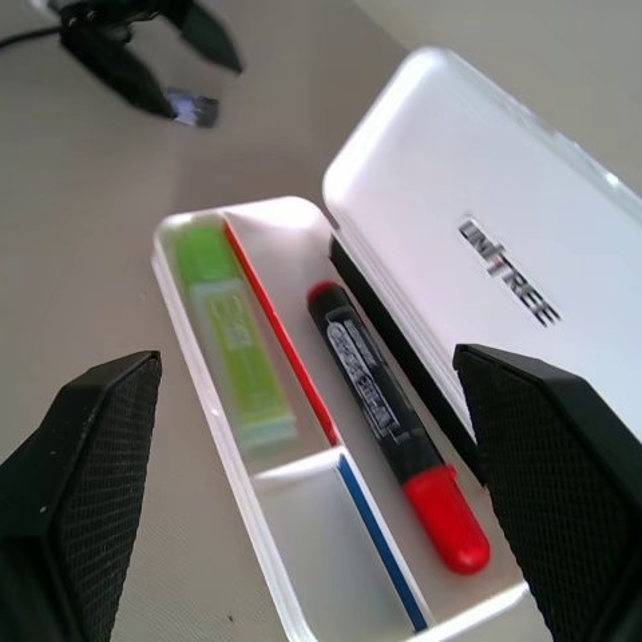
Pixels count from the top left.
<question>If you numbered the red marker located at (428,480) and the stubby lime-green marker located at (262,420) from right to left, which would get number 1: the red marker located at (428,480) or the stubby lime-green marker located at (262,420)?
A) the red marker B) the stubby lime-green marker</question>
<answer>A</answer>
<question>One statement says the red marker located at (428,480) is right of the image centre; another says it is left. Which should be rejected, the first or the second?
A) the first B) the second</question>
<answer>B</answer>
<question>To retreat from the bright red cap located at (458,538), should a gripper at the image's centre head right or left in the picture?
A) left B) right</question>
<answer>A</answer>
